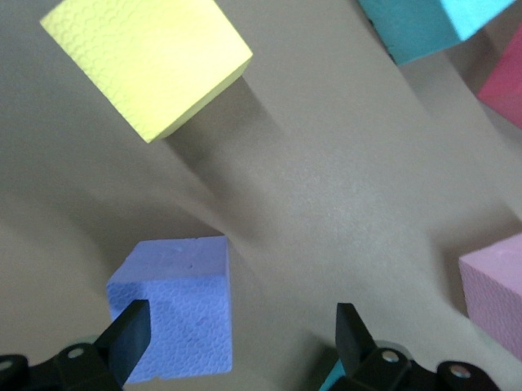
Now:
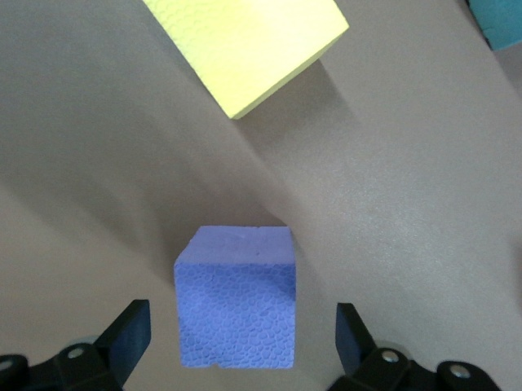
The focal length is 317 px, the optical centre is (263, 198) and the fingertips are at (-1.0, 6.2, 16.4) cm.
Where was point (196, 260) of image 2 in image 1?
[129, 278]
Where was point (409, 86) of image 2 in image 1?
[326, 98]
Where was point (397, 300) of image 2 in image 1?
[334, 295]
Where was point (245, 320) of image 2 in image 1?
[182, 331]
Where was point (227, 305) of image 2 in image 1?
[163, 319]
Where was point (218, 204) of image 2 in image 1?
[154, 219]
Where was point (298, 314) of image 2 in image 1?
[238, 318]
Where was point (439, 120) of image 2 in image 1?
[356, 129]
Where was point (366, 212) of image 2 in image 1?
[298, 216]
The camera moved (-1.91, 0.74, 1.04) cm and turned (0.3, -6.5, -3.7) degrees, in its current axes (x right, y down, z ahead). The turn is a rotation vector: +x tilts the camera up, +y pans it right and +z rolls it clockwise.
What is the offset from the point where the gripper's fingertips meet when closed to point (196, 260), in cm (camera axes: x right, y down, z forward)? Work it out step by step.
In image 1: (129, 278)
Lens distortion: small
Without the rotation = (129, 278) rotated by (-0.3, 6.5, 3.7) degrees = (165, 269)
Parallax in x = 165 - 196 = -31 px
Pixels from centre = 165 - 263 = -98 px
Depth = (focal length * move right - pixels from centre * move ahead) / parallax = (317 * (-1.91) - (-98) * 1.04) / (-31) = (-605.47 - (-101.92)) / (-31) = -503.55 / (-31) = 16.2 cm
Right of the camera = (x - centre x) * depth / focal length = (196 - 263) * 16.2 / 317 = -3.4 cm
Down from the camera = (y - centre y) * depth / focal length = (260 - 198) * 16.2 / 317 = 3.2 cm
From the fingertips = (right, down, depth) - fingertips = (-3.4, 3.2, 16.2) - (-1.0, 6.2, 16.4) = (-2.4, -3.0, -0.2) cm
Between the fingers? no
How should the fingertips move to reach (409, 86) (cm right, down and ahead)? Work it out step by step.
In image 1: (326, 98)
Lens distortion: small
Without the rotation = (326, 98) rotated by (-0.3, 6.5, 3.7) degrees = (371, 102)
Parallax in x = 371 - 409 = -38 px
Pixels from centre = 371 - 263 = 108 px
Depth = (focal length * move right - pixels from centre * move ahead) / parallax = (317 * (-1.91) - 108 * 1.04) / (-38) = (-605.47 - 112.32) / (-38) = -717.79 / (-38) = 18.9 cm
Right of the camera ~ 8.8 cm
Down from the camera ~ -6.8 cm
From the fingertips = (right, down, depth) - fingertips = (8.8, -6.8, 18.9) - (-1.0, 6.2, 16.4) = (9.8, -13.0, 2.5) cm
Between the fingers? no
